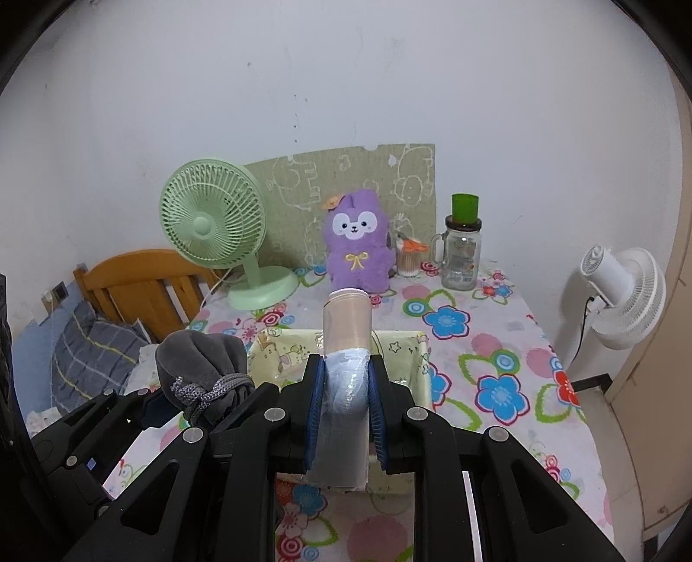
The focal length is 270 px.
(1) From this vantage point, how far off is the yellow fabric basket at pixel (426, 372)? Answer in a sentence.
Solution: Seen from the camera, the yellow fabric basket at pixel (426, 372) lies at a depth of 23.2 centimeters.
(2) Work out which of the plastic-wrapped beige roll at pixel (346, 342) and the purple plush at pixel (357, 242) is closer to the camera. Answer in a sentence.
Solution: In the depth comparison of the plastic-wrapped beige roll at pixel (346, 342) and the purple plush at pixel (357, 242), the closer one is the plastic-wrapped beige roll.
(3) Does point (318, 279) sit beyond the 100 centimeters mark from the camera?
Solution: Nope.
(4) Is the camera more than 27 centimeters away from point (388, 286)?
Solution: Yep.
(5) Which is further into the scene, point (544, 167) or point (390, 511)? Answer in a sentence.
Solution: Given point (544, 167) and point (390, 511), the farther one from the lens is point (544, 167).
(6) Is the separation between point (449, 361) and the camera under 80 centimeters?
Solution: Yep.
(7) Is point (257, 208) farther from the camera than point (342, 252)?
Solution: Nope.
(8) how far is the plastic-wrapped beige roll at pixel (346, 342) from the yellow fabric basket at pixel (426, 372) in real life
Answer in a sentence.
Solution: The 3D distance between the yellow fabric basket at pixel (426, 372) and the plastic-wrapped beige roll at pixel (346, 342) comes to 14.3 centimeters.
